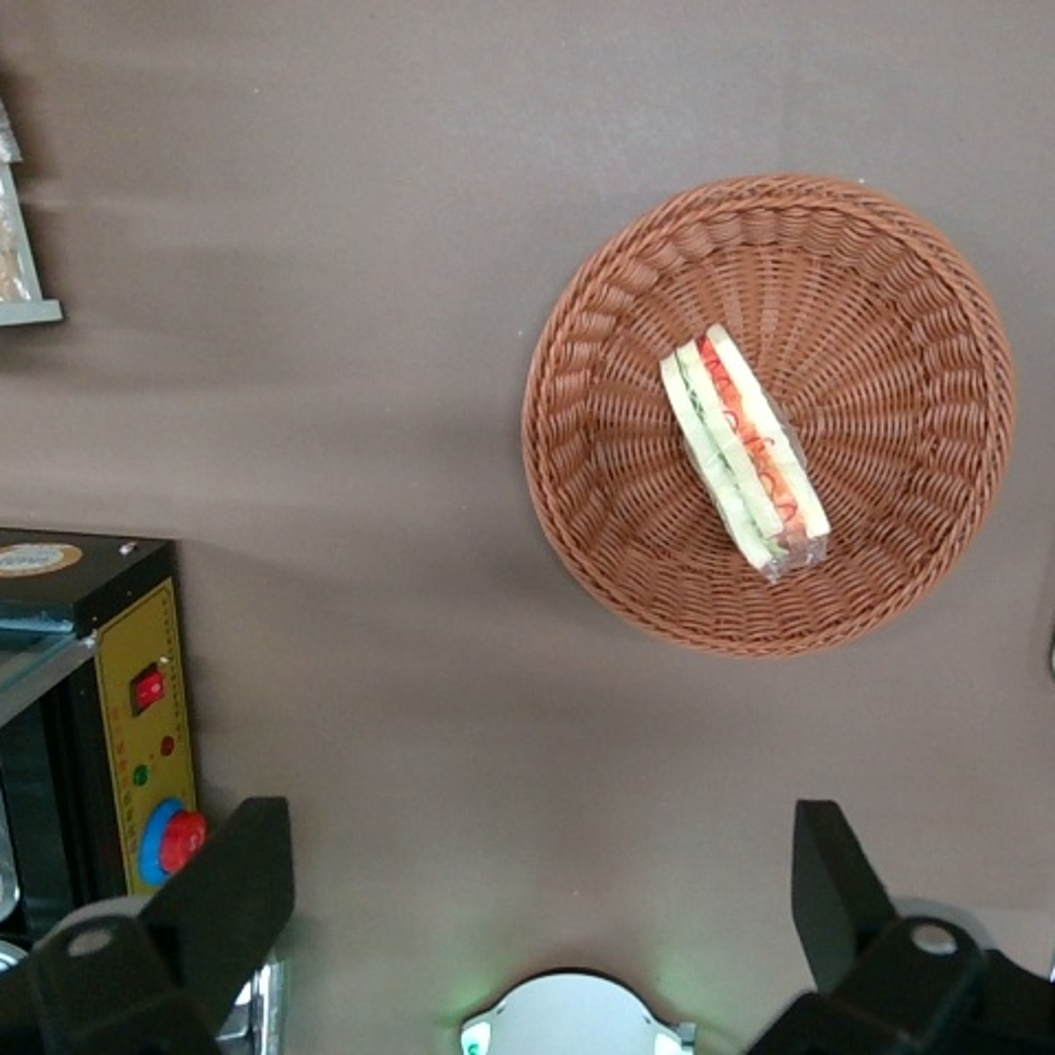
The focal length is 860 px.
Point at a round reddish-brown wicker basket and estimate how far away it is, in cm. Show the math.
Position in the image: (913, 330)
Endpoints: (522, 416), (1012, 416)
Size in the image = 1012 - 522 = 490 px
Physical size ≈ 29.0 cm
Depth = focal length * physical size / size in the image = 860 * 29.0 / 490 = 50.9 cm
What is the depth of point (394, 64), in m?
0.500
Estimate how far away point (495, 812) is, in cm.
66.4
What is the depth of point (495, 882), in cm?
68.5
